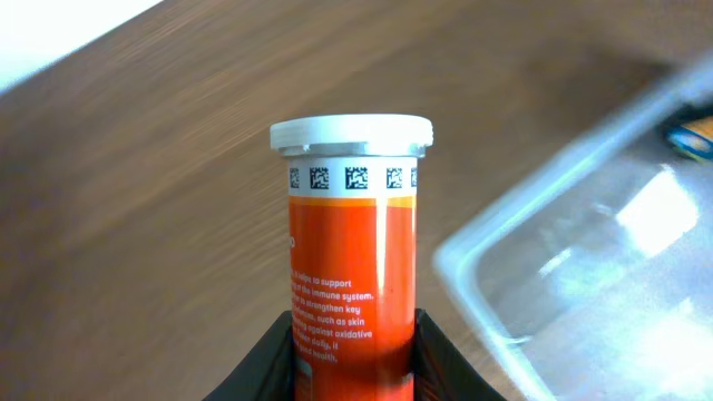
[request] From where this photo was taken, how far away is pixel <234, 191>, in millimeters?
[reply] Approx. 312 mm
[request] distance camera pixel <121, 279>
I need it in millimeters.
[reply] Approx. 305 mm
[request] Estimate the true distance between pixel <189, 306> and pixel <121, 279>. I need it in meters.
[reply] Approx. 0.063 m
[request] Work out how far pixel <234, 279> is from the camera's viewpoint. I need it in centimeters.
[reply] Approx. 30.7 cm
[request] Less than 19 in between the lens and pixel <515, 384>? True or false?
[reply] True
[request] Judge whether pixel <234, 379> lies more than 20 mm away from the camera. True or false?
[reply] True
